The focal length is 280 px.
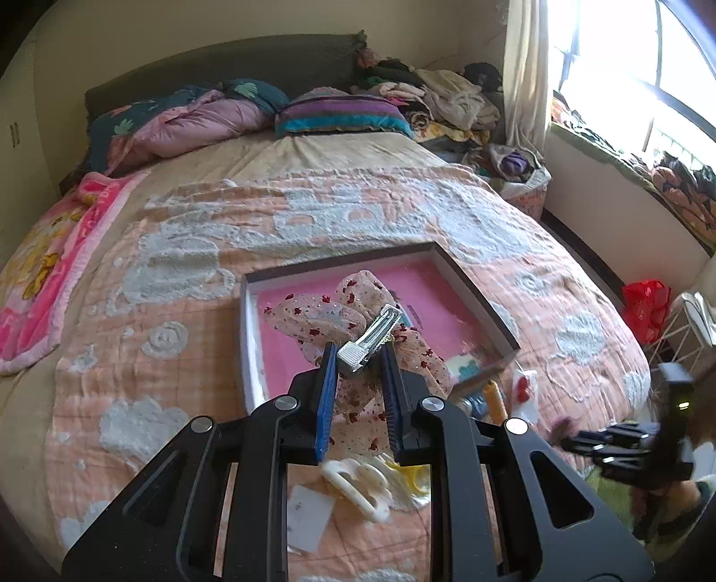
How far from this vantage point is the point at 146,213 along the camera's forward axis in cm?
54.7

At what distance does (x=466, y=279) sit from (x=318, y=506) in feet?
1.111

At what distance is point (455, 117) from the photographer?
1.426 meters

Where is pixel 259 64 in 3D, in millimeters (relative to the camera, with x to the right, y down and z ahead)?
(-665, -1497, 1331)

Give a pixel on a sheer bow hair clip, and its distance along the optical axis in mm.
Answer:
[354,314], 139 mm

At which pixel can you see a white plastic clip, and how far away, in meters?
(358, 486), 0.196 meters

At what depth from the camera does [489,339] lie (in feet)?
1.089

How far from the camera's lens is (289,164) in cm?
78.1

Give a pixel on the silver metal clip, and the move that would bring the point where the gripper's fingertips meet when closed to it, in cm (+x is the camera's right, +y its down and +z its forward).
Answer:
(372, 338), offset (0.7, -1.0, -0.6)

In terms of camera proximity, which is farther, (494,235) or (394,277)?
(494,235)

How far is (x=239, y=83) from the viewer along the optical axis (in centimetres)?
93.3

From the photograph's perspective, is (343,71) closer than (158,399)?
No

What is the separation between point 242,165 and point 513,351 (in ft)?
2.898

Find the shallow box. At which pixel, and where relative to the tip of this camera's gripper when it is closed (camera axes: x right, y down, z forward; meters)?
[471,290], offset (0.161, -0.028, 0.235)

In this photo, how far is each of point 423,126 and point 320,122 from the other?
29.69 inches

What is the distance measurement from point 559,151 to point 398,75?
1170mm

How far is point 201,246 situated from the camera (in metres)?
0.455

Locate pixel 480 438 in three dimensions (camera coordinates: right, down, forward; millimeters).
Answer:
(36, 45, 66)

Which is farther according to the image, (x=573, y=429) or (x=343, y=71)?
(x=343, y=71)

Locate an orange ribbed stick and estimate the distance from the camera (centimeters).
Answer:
(495, 396), 23.8 centimeters

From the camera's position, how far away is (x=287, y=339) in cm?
33.0

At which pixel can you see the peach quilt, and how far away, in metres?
[179,278], 0.395 metres

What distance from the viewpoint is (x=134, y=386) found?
25.1 centimetres
